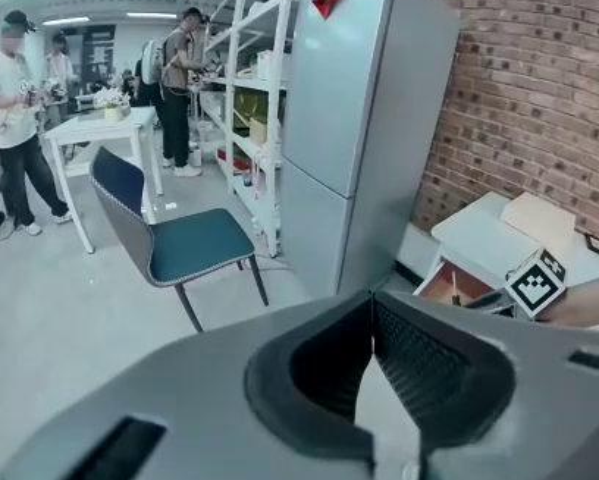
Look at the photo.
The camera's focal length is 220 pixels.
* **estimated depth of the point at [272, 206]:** 128.0cm
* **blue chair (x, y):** [179, 240]
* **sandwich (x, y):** Not visible
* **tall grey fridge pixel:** [356, 106]
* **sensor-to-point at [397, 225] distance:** 109.4cm
